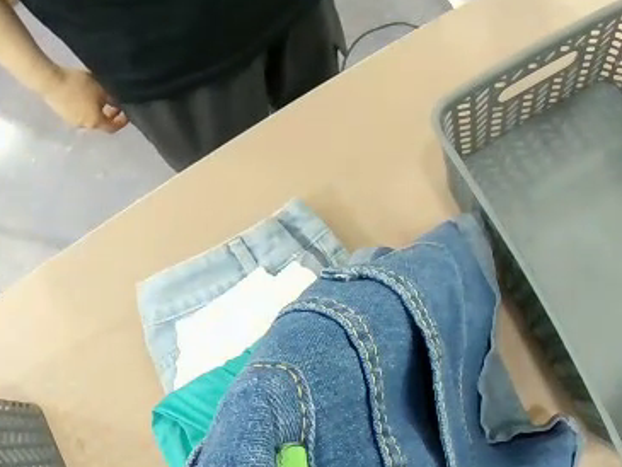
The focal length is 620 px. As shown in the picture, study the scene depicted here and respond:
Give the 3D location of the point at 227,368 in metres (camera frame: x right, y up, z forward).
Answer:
(-0.065, -0.107, 0.474)

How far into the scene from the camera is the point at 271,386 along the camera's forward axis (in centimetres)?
15.6

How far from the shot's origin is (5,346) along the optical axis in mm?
598

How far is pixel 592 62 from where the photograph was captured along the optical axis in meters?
0.496

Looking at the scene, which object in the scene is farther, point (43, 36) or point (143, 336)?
point (43, 36)

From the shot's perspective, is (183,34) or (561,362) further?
(183,34)

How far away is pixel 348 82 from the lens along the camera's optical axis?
59.2cm

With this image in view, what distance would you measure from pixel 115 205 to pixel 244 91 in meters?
0.985

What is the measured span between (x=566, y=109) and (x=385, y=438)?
0.458 m

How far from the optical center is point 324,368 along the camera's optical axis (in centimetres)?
16.8

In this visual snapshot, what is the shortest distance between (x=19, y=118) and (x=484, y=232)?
1739 millimetres

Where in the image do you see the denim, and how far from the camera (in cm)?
(389, 389), 18.9 cm

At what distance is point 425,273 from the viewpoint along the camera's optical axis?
0.259 meters

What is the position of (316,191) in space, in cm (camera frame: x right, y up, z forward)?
(0.5, 3.9, 57.1)

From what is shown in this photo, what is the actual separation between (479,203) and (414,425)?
0.810 feet

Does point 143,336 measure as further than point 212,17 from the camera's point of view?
No

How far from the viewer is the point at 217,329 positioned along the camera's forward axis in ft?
1.645

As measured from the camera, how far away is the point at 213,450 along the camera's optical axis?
137mm
